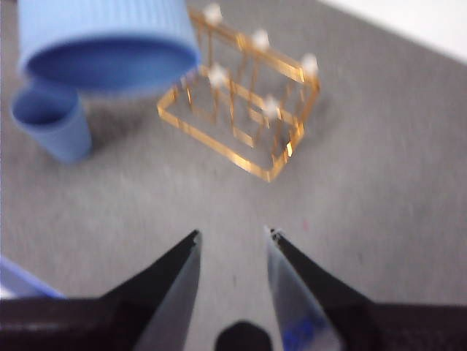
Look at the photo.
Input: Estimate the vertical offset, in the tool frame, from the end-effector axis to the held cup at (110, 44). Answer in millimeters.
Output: 74 mm up.
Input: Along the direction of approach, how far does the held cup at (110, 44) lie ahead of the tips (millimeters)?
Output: ~159 mm.
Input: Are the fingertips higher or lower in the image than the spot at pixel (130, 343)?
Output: Higher.
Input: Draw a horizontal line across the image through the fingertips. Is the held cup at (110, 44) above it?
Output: Yes.
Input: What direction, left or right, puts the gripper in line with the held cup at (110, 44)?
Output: Left.
